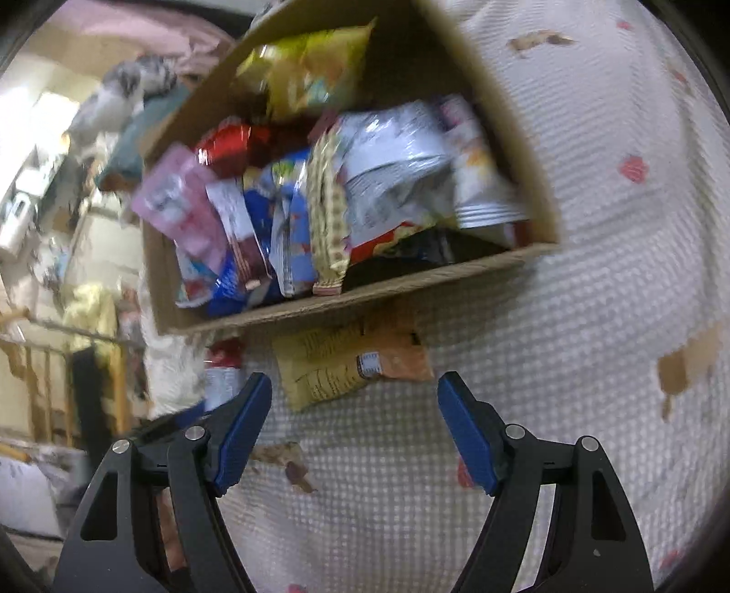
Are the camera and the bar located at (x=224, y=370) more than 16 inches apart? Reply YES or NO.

NO

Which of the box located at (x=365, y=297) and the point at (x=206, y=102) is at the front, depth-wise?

The box located at (x=365, y=297)

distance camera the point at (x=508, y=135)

2.9 inches

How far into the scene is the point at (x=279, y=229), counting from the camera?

6.9 inches

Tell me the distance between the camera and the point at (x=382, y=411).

6.6 inches

